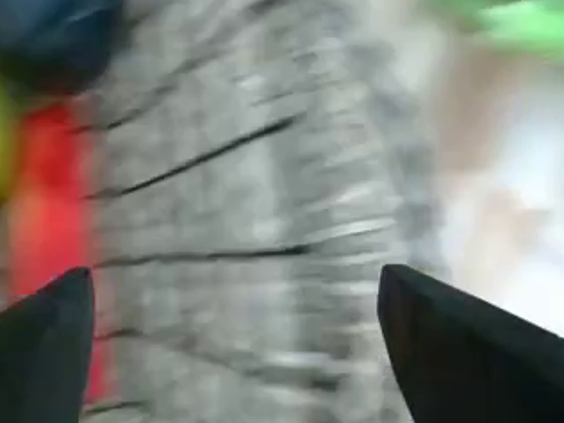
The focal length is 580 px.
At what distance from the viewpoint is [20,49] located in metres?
0.167

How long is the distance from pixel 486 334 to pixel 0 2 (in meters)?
0.156

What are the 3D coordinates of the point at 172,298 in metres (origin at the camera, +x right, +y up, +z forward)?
(-0.046, -0.036, 0.237)

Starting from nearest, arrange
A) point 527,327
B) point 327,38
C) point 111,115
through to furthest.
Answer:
point 527,327 < point 111,115 < point 327,38

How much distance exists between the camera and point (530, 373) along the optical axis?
73mm

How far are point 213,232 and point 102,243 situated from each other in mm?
47

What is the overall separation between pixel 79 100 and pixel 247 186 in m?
0.080

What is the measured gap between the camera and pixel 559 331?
0.302 meters

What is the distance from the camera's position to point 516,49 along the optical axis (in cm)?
30.8

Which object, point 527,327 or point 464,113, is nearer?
point 527,327

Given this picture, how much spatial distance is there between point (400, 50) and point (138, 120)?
0.132 metres

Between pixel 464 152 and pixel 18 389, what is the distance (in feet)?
0.856

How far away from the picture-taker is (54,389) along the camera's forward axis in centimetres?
7.9

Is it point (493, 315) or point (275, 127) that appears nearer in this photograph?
point (493, 315)

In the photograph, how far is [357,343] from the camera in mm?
264

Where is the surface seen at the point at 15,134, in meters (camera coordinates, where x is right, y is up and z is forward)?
(-0.094, 0.027, 0.192)

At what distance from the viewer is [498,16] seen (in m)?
0.234

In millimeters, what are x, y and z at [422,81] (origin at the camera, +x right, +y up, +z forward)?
(66, 63, 289)

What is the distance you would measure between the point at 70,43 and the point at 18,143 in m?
0.046

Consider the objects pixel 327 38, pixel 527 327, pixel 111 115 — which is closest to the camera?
pixel 527 327

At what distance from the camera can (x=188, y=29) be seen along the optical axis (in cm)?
25.0

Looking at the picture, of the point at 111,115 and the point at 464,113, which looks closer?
the point at 111,115

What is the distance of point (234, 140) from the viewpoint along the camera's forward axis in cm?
25.3
